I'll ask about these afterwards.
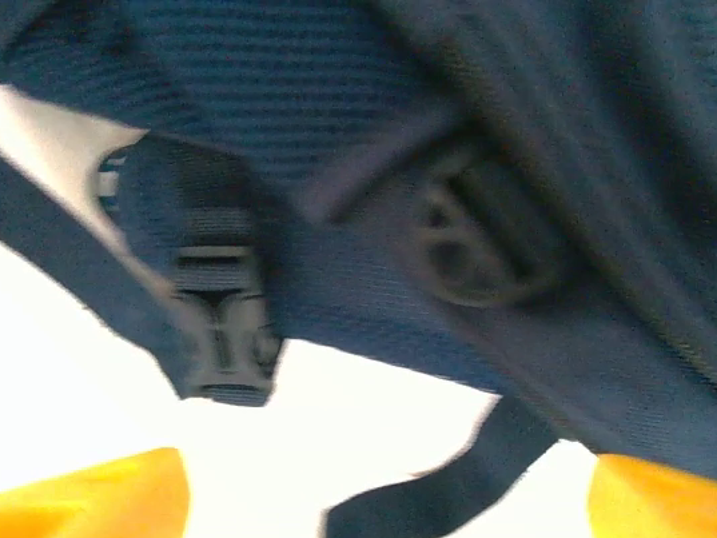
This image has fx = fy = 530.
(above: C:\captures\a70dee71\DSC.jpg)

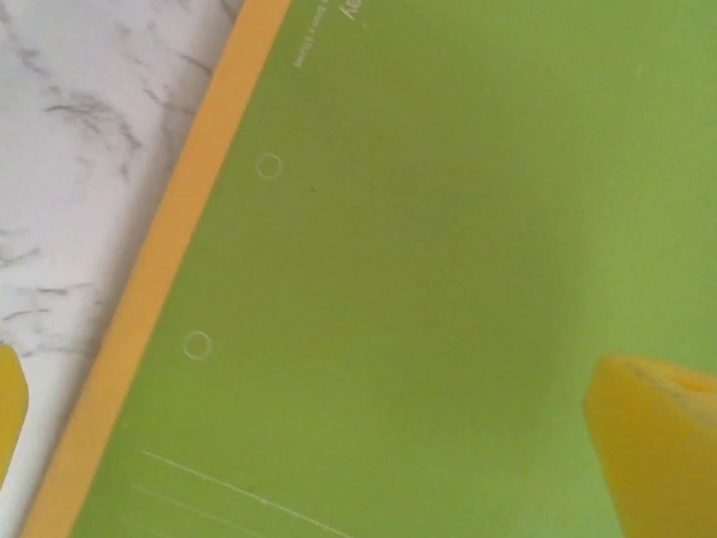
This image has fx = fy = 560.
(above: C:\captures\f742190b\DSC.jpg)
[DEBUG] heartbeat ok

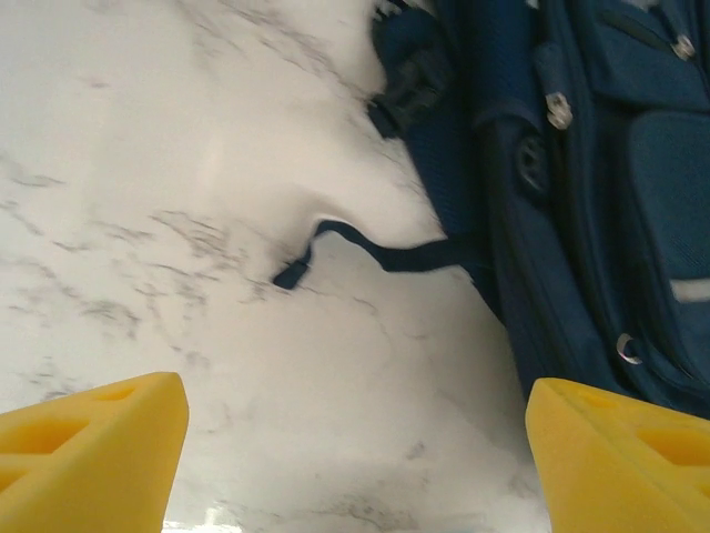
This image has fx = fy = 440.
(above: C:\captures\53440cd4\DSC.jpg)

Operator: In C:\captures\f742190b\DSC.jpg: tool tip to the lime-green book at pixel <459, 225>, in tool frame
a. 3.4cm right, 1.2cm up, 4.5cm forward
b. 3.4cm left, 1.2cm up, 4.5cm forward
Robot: a
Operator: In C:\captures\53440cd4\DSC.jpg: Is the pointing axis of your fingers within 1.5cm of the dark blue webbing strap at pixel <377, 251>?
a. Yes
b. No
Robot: b
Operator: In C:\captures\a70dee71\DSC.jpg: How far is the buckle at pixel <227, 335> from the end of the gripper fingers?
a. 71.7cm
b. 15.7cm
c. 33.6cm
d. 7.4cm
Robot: d
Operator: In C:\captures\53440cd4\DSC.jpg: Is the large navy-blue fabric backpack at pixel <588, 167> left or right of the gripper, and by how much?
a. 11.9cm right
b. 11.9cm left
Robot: a
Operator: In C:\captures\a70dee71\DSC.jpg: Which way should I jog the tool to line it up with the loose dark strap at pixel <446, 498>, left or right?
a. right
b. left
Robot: a
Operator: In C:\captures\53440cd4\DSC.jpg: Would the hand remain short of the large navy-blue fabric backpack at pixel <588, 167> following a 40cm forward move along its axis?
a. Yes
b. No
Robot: b
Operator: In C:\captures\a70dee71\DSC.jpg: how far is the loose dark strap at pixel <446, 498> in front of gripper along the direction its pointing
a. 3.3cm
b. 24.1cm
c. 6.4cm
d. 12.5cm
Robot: c
